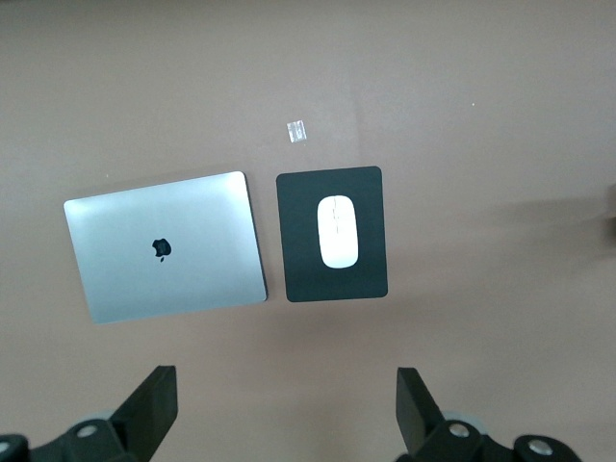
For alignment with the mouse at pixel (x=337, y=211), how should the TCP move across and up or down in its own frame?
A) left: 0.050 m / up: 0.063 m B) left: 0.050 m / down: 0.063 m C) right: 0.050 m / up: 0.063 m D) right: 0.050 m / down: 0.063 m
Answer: C) right: 0.050 m / up: 0.063 m
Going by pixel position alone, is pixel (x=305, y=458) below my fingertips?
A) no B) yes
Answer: B) yes
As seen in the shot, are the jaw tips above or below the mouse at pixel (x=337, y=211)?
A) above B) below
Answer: B) below
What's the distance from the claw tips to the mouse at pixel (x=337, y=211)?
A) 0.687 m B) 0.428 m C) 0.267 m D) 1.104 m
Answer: B) 0.428 m
